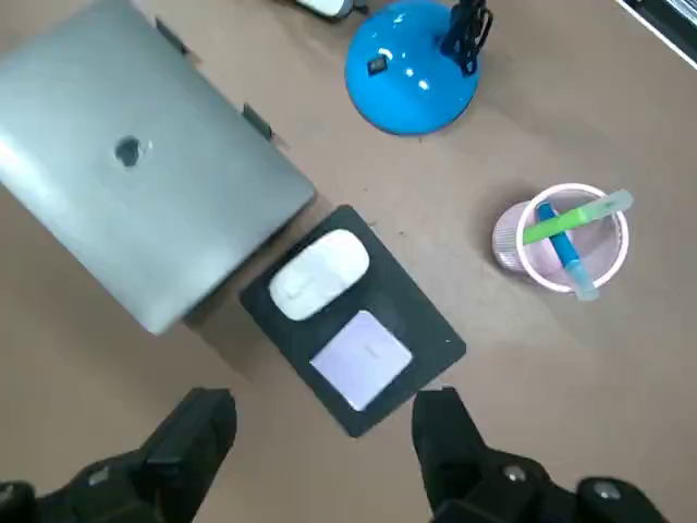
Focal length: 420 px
What's the z-distance of the spot at (396, 458) from the camera?
18.0 inches
Would you say the spot at (73, 357) lies more than 30 inches from where the camera is?
No
If you measured straight from the spot at (73, 357) to the spot at (602, 198) with a ruler, what would you get?
22.4 inches
Where along the depth axis is the spot at (293, 204), counting from the camera?
17.0 inches
The spot at (396, 458) to the spot at (498, 97), how far?
15.8 inches
